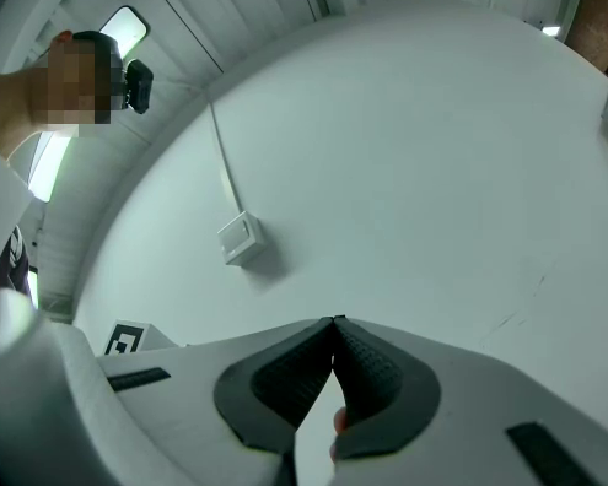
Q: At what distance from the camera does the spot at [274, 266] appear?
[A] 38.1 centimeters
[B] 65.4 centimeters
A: A
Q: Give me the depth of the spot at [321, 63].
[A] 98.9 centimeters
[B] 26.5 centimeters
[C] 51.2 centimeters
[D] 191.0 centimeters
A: C
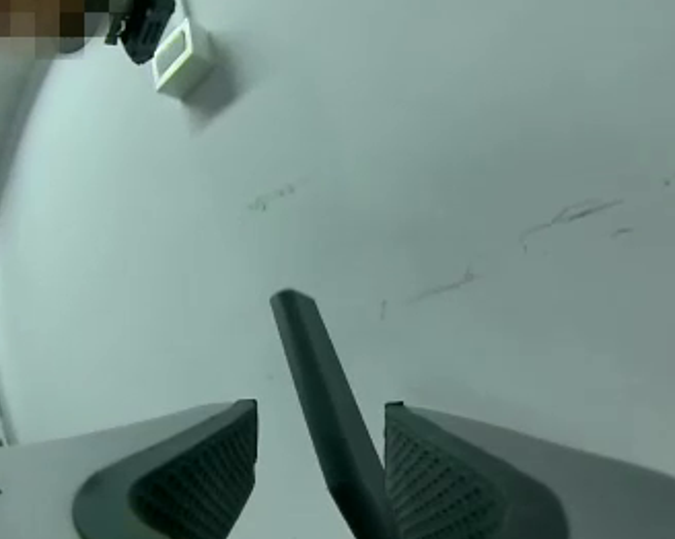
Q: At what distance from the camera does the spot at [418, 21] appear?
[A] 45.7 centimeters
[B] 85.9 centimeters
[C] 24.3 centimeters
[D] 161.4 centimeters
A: C
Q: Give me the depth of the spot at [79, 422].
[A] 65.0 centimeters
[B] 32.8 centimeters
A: A
